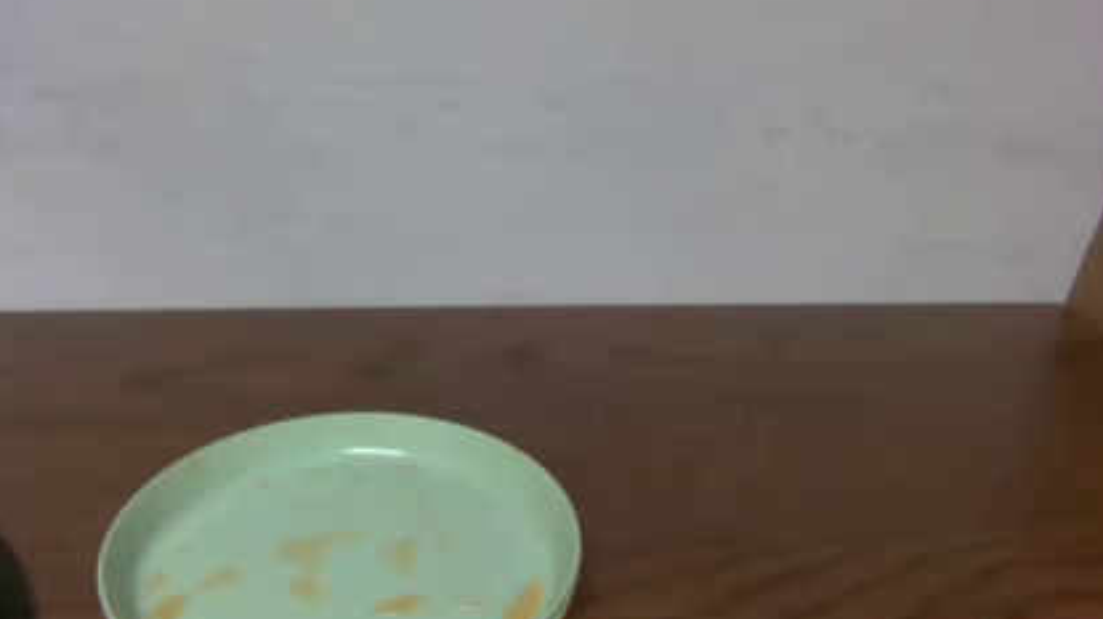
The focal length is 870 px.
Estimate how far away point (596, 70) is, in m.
0.553
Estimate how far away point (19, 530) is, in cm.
37.9
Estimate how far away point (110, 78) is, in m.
0.511
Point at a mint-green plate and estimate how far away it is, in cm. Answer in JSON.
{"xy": [341, 561], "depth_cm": 35.4}
